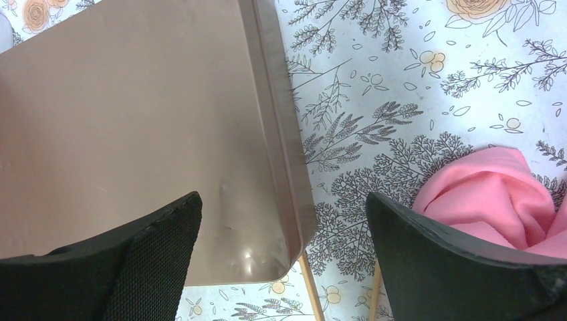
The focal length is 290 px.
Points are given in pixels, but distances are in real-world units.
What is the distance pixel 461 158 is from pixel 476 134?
2.2 cm

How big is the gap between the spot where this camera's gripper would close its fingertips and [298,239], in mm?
40

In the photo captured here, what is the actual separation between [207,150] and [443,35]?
0.179m

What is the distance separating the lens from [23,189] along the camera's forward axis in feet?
0.780

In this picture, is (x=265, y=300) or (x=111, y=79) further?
(x=265, y=300)

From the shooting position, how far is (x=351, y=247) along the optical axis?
0.745 feet

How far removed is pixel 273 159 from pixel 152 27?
0.116 meters

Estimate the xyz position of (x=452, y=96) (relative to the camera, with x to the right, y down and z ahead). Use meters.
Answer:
(0.116, -0.047, 0.200)

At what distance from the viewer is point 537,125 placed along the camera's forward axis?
0.186 metres

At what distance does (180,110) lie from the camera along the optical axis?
181mm

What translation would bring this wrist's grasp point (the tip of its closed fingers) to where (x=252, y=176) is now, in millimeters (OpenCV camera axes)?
(-19, -11, 17)

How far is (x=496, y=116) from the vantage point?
0.633 feet

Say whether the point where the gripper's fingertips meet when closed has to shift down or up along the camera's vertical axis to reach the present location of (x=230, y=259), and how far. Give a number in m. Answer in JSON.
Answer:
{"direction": "down", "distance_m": 0.040}

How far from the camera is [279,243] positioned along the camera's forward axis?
162mm

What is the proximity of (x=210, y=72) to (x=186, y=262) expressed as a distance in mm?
107

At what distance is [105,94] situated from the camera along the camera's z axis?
0.201 meters

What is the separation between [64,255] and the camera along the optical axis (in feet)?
0.219

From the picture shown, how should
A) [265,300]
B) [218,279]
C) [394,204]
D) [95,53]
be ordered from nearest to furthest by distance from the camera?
[394,204] < [218,279] < [95,53] < [265,300]

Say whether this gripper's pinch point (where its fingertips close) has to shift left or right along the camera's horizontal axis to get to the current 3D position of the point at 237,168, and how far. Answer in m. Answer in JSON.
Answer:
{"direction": "left", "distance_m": 0.028}

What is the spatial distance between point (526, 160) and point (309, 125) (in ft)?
0.490

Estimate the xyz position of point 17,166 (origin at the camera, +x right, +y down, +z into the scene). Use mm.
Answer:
(-224, 2, 238)

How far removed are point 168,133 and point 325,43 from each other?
0.444ft

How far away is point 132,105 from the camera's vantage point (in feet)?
0.635

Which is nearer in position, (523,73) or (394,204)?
(394,204)

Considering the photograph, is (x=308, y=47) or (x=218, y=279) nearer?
(x=218, y=279)

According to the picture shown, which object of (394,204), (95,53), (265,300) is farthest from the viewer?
(265,300)

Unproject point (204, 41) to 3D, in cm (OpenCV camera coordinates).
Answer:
(-4.8, -7.3, 17.0)
